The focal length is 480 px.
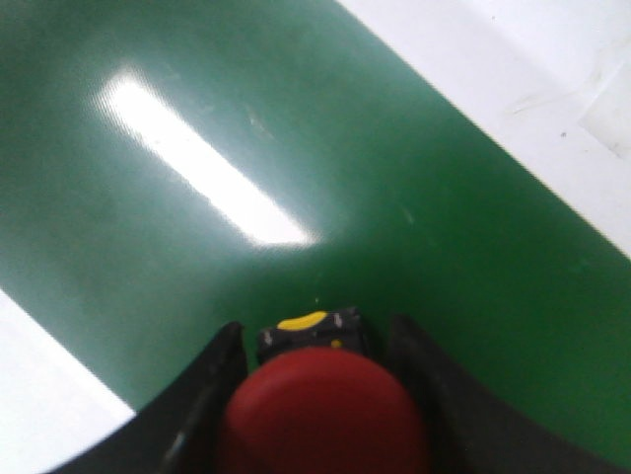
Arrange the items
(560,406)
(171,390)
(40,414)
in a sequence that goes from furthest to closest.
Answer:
(40,414) → (560,406) → (171,390)

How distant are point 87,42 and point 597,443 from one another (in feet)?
0.73

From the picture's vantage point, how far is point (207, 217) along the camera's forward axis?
166 millimetres

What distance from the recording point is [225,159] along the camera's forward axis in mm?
167

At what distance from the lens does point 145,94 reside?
168mm

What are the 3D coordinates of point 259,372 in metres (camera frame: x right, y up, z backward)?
(-0.011, -0.027, -0.090)

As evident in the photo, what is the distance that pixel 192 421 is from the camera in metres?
0.07

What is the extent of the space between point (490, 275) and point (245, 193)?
89mm

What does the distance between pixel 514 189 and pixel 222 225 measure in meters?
0.10

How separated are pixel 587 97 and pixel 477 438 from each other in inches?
8.97

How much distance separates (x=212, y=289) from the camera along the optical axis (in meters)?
0.17

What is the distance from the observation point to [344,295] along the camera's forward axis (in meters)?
0.17

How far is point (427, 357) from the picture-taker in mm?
93

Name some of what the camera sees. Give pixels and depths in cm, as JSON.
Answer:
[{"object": "red button", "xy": [325, 415], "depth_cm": 8.6}]

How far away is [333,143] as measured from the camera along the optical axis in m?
0.17

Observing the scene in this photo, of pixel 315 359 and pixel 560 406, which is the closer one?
pixel 315 359

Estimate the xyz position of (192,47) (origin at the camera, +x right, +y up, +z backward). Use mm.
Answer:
(-44, 62, -169)

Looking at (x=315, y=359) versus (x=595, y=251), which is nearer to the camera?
(x=315, y=359)
